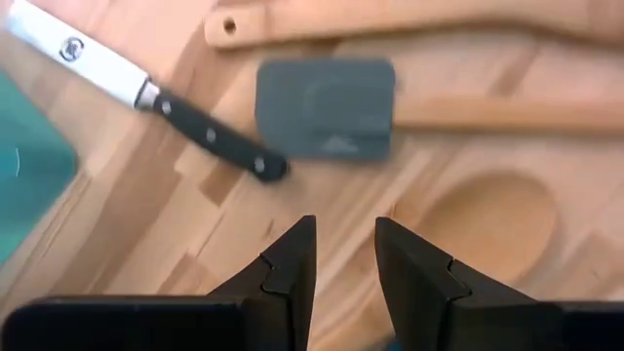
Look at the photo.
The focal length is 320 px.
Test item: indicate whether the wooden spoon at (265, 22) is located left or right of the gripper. Left, I think.
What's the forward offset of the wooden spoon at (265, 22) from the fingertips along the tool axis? I'd say 12.1 centimeters.
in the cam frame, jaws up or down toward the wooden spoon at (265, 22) Move the hand up.
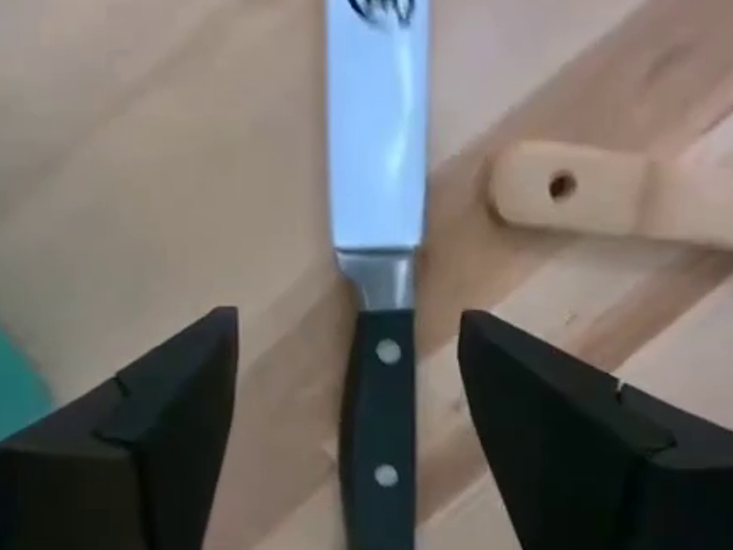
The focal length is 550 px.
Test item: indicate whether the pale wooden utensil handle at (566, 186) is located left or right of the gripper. Right, I think.
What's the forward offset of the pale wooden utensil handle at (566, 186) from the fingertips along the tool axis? I'd say 5.5 centimeters.
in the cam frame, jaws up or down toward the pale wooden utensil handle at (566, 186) Move the hand up.
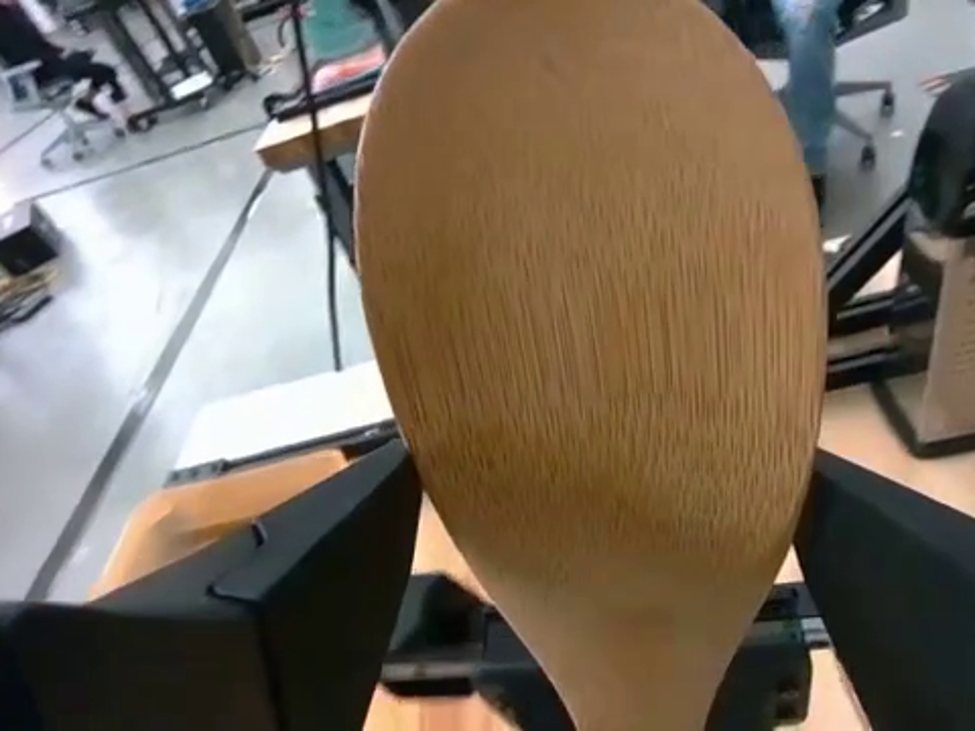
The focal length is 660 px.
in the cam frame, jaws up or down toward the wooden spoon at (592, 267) Move the hand up.
